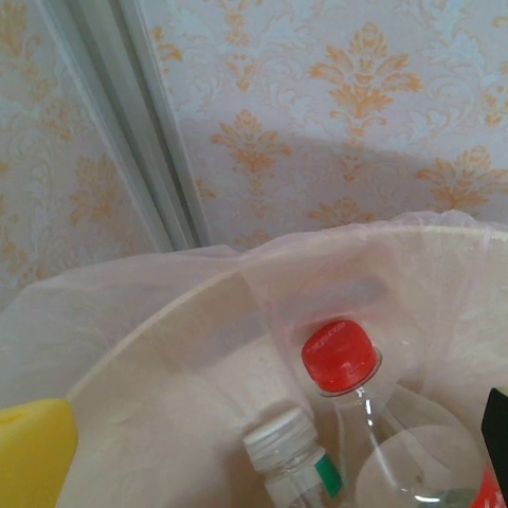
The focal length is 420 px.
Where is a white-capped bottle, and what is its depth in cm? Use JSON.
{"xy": [296, 468], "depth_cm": 22.3}
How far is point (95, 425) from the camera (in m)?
0.13
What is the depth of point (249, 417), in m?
0.22
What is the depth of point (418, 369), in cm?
20.9
